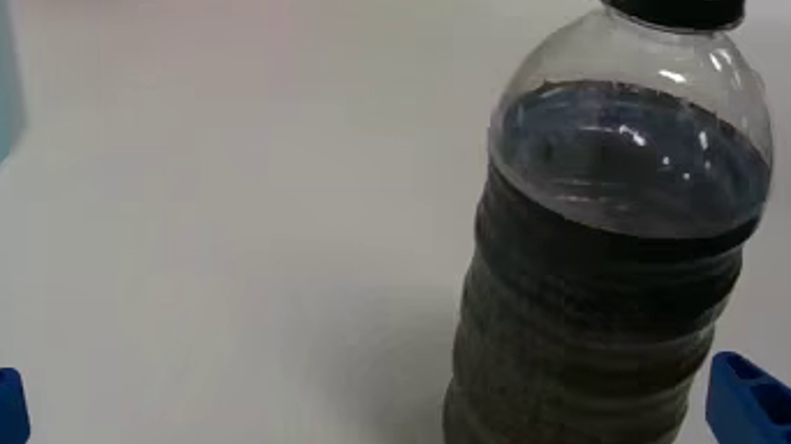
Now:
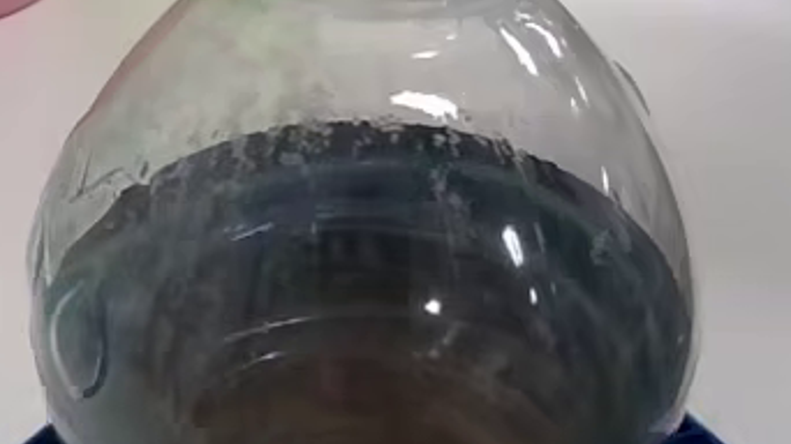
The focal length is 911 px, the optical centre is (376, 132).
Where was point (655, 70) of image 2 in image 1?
[781, 73]
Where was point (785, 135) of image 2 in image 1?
out of view
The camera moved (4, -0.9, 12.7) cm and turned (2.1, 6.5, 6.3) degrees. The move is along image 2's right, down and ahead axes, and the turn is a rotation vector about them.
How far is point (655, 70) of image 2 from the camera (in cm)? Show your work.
Same point in image 1: (781, 73)
Lens distortion: small
Without the rotation = (781, 73) rotated by (-2.1, -6.5, -6.3) degrees = (655, 72)
Parallax in y = 72 - 70 = 2 px, too small to triangulate
Depth ≈ 39.8 cm
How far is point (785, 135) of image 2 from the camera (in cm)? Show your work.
Same point in image 1: out of view, so can't triangulate
Depth ≈ 35.4 cm
